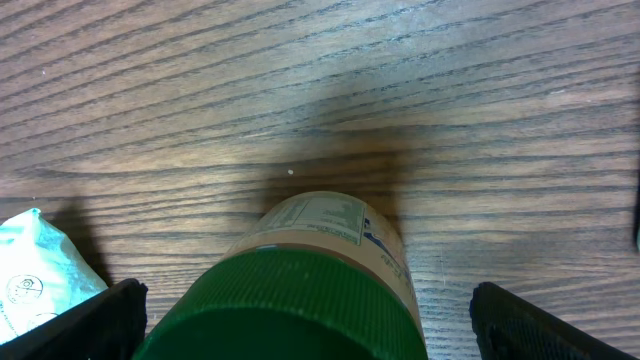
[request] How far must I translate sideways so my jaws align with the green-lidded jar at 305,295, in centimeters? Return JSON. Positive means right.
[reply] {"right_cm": -0.2}
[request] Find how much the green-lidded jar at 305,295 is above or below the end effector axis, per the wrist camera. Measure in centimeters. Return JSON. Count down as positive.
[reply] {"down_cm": -2.7}
